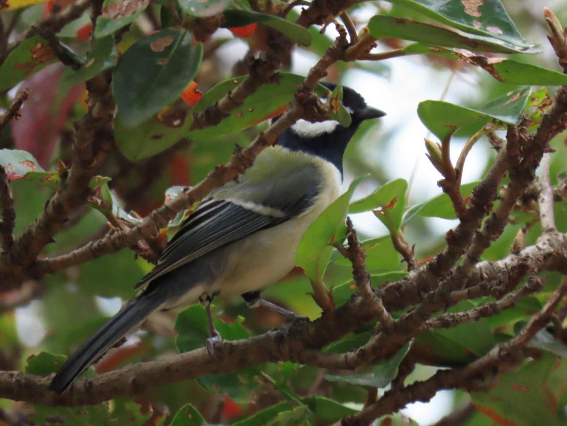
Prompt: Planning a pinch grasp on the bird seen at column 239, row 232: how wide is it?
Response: ~4.5 centimeters

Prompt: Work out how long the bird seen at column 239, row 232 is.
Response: ~13.3 centimeters

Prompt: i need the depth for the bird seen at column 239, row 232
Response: ~30.9 centimeters

